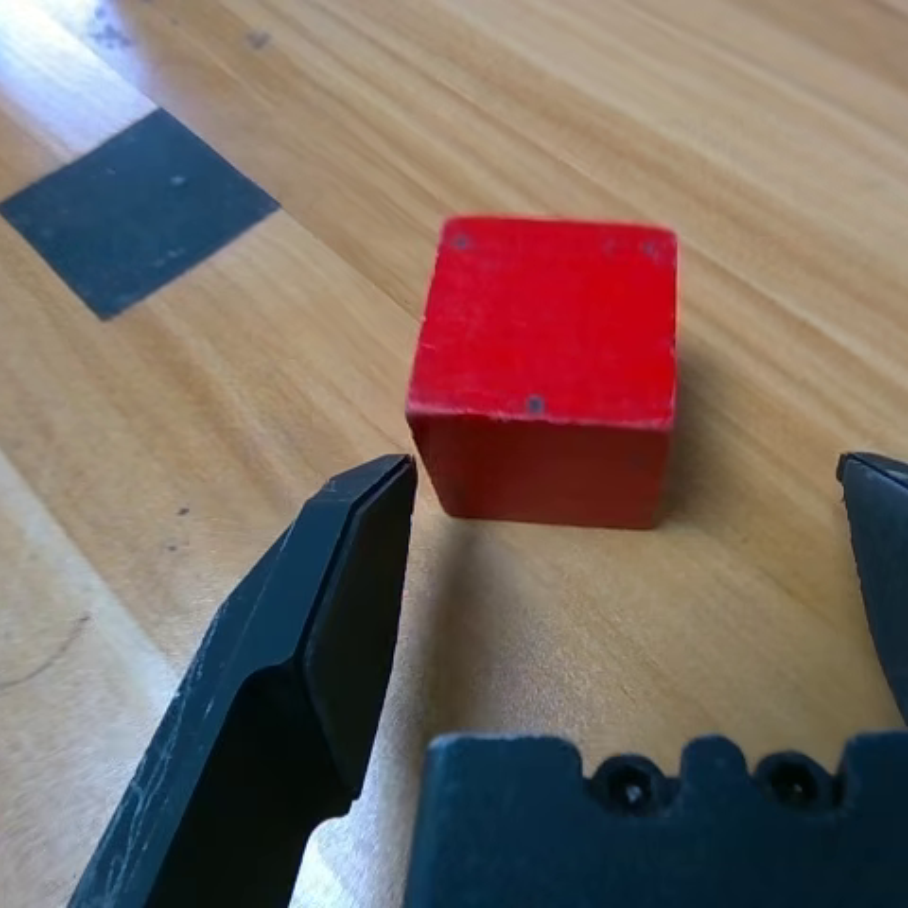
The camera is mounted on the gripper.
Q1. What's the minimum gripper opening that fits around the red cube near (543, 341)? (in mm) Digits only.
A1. 39

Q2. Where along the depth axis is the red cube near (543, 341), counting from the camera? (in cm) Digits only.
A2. 11.2

